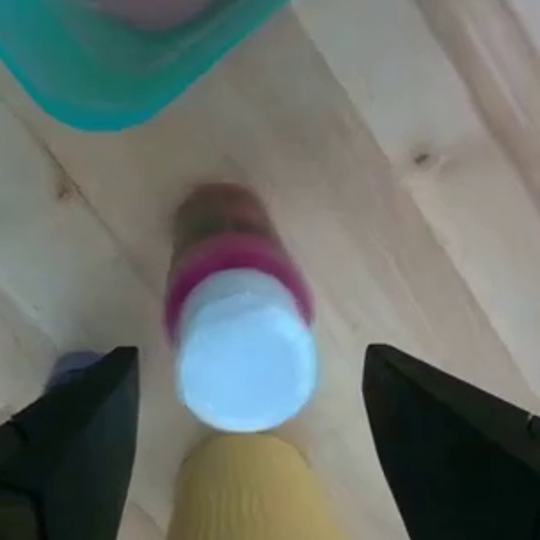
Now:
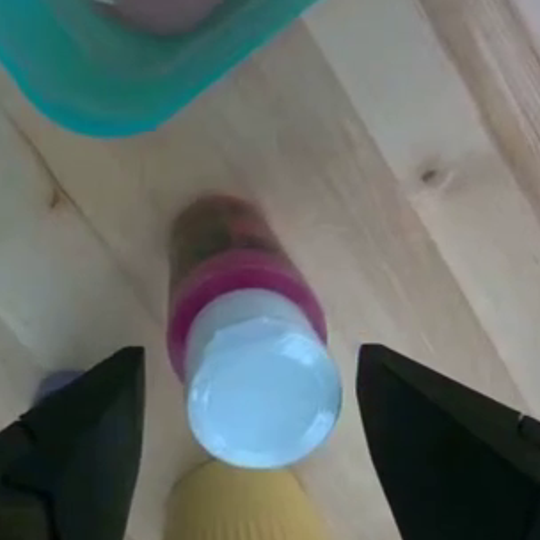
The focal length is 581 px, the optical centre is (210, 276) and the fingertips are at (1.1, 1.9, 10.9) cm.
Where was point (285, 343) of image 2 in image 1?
[268, 317]
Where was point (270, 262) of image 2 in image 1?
[259, 244]
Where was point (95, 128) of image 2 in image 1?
[90, 123]
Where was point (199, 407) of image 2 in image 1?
[188, 376]
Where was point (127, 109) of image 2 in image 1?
[120, 104]
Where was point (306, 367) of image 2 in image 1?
[290, 340]
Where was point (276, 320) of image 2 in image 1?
[258, 295]
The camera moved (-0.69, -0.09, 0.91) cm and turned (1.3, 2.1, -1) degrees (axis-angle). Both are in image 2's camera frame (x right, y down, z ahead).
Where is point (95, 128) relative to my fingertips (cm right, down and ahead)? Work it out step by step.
Same point in image 1: (90, 123)
Lens distortion: small
Without the rotation = (90, 123) rotated by (-1.3, -2.1, 1) degrees = (71, 134)
Parallax in x = 71 - 95 = -24 px
Pixels from centre = 71 - 210 = -139 px
Depth = (focal length * move right - pixels from centre * move ahead) / parallax = (581 * (-0.69) - (-139) * 0.91) / (-24) = (-400.89 - (-126.49)) / (-24) = -274.4 / (-24) = 11.4 cm
Right of the camera = (x - centre x) * depth / focal length = (95 - 210) * 11.4 / 581 = -2.3 cm
Down from the camera = (y - centre y) * depth / focal length = (128 - 276) * 11.4 / 581 = -2.9 cm
Offset = (right, down, depth) - fingertips = (-2.3, -2.9, 11.4) - (1.1, 1.9, 10.9) = (-3.4, -4.8, 0.5) cm
Between the fingers? no
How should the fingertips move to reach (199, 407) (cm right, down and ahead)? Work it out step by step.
Same point in image 1: (188, 376)
Lens distortion: small
Without the rotation = (188, 376) rotated by (-1.3, -2.1, 1) degrees = (165, 389)
Parallax in x = 165 - 199 = -34 px
Pixels from centre = 165 - 210 = -45 px
Depth = (focal length * move right - pixels from centre * move ahead) / parallax = (581 * (-0.69) - (-45) * 0.91) / (-34) = (-400.89 - (-40.95)) / (-34) = -359.94 / (-34) = 10.6 cm
Right of the camera = (x - centre x) * depth / focal length = (199 - 210) * 10.6 / 581 = -0.2 cm
Down from the camera = (y - centre y) * depth / focal length = (407 - 276) * 10.6 / 581 = 2.4 cm
Offset = (right, down, depth) - fingertips = (-0.2, 2.4, 10.6) - (1.1, 1.9, 10.9) = (-1.3, 0.5, -0.3) cm
Between the fingers? yes
